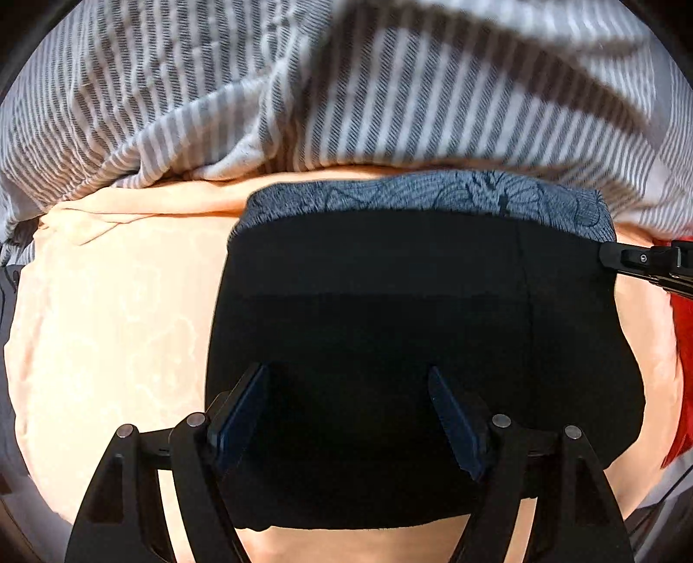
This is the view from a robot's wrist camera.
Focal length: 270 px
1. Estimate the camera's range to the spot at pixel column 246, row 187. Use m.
0.200 meters.
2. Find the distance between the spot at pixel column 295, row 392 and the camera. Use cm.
11.6 centimeters.
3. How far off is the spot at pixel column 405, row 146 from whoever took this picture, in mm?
174 millimeters.
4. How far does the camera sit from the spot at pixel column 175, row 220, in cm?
20.0 centimeters.
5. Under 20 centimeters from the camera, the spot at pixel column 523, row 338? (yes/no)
Yes.
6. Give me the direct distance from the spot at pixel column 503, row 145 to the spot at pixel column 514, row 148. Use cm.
1.2 centimeters.
